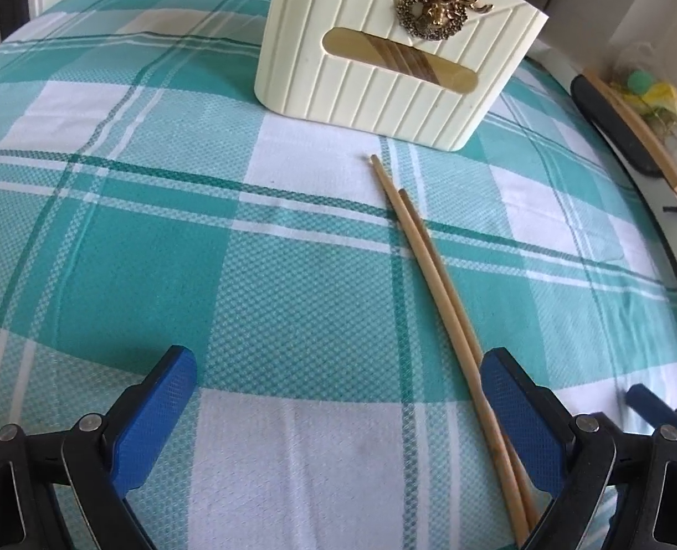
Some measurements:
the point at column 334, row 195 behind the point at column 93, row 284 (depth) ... 59 millimetres.
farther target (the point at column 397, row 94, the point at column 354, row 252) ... The point at column 397, row 94.
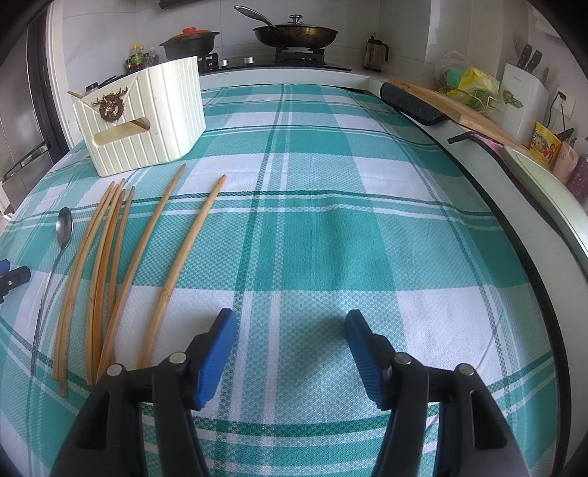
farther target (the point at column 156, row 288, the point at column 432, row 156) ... The point at column 432, row 156.
